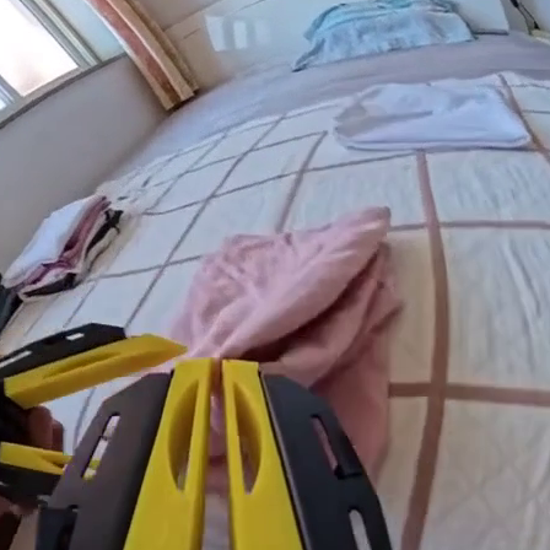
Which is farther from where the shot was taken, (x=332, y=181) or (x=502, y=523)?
(x=332, y=181)

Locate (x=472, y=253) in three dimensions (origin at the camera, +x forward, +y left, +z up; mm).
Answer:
(346, -205, 36)

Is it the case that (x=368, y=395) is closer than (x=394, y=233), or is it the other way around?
(x=368, y=395)

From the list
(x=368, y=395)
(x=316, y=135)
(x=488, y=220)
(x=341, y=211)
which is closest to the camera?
(x=368, y=395)

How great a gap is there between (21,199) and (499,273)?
1.776 meters

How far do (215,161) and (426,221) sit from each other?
0.660m

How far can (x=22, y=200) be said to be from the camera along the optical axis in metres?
1.387

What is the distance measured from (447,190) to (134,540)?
0.508 meters

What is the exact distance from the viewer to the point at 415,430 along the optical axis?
0.757 feet

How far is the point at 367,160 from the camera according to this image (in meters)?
0.593

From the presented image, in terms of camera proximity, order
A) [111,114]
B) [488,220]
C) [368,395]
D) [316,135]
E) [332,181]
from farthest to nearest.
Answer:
[111,114], [316,135], [332,181], [488,220], [368,395]

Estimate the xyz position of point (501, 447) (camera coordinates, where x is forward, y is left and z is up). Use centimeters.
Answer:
(19.8, -16.7, -10.3)

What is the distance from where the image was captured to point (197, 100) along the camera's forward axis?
2.238 m

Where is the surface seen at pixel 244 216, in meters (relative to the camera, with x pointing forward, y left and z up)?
(0.593, 0.048, 0.099)

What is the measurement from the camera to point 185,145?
1296mm

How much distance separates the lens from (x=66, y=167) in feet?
5.302

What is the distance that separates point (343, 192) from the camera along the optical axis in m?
0.535

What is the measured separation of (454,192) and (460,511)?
0.390 metres

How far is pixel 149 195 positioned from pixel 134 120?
1430mm

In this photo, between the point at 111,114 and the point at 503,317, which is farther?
the point at 111,114

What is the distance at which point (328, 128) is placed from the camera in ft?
2.619

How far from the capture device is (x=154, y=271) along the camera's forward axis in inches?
23.03

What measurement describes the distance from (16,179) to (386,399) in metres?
1.792
